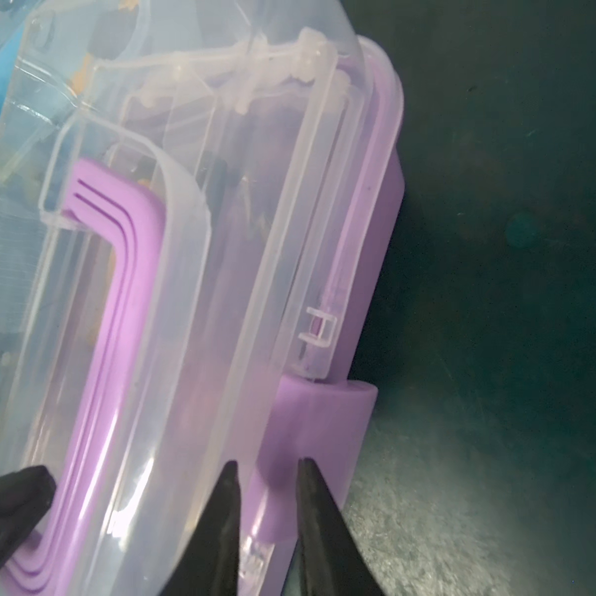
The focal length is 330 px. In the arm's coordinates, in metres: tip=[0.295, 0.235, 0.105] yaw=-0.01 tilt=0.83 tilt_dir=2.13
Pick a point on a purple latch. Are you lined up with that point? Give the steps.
Purple latch: pixel (323, 428)
Spot straight below the gripper: (271, 477)
Offset right in the picture ≈ 0.011 m
Offset up in the picture ≈ 0.012 m
Picture right, in the arm's axes = (cos(yaw), sin(yaw)) = (cos(-0.01), sin(-0.01)) = (1.000, -0.010)
Picture up, in the arm's axes = (-sin(yaw), cos(yaw)) = (0.010, 1.000)
Move = offset right × picture right + offset up × picture up = 0.011 × (1.000, -0.010) + 0.012 × (0.010, 1.000) = (0.011, 0.012) m
Goal = tip + move = (0.295, 0.235) + (0.011, 0.012) = (0.306, 0.247) m
Distance to move = √(0.011² + 0.012²) = 0.016 m
Lined up (within 0.02 m)? 0.016 < 0.02, so yes
